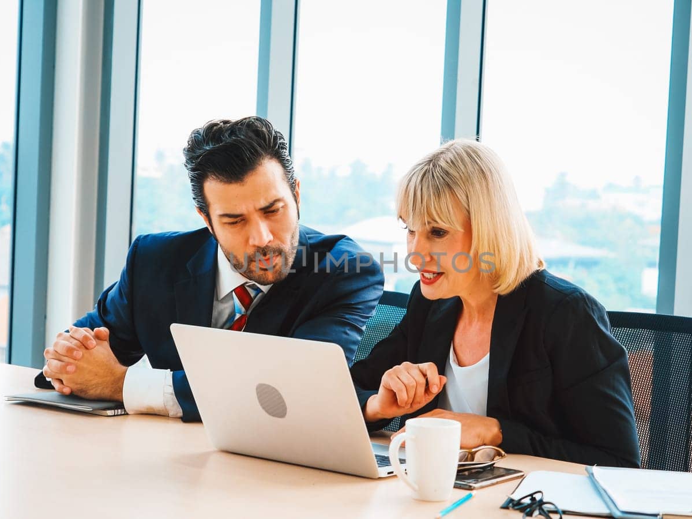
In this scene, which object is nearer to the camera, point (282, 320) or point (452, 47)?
point (282, 320)

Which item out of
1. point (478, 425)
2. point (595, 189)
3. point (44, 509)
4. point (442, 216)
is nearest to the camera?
point (44, 509)

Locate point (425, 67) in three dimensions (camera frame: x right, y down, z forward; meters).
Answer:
(0.28, -0.67, 2.85)

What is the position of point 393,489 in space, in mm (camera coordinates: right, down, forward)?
(70, 338, 1186)

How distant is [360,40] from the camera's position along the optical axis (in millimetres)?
2998

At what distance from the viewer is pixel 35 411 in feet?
5.38

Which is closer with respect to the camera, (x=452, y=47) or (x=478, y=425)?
(x=478, y=425)

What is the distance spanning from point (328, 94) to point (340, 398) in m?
2.05

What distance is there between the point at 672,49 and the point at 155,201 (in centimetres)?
211

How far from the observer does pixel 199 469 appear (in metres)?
1.27

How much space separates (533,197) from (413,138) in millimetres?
501

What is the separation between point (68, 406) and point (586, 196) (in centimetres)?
169

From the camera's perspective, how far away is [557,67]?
2.60 metres

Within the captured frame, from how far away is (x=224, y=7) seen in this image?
130 inches

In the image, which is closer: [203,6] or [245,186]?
[245,186]

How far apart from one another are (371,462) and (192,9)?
2.63 m

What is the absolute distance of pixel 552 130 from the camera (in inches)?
103

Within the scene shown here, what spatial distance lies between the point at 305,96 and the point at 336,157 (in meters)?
0.28

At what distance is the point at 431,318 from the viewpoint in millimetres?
1839

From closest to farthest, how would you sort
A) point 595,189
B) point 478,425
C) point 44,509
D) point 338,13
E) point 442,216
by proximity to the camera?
point 44,509 → point 478,425 → point 442,216 → point 595,189 → point 338,13

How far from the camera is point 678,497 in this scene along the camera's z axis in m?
1.09

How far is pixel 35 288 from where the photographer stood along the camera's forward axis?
3.33 m

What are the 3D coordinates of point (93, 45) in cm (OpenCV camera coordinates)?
(-104, -88, 335)
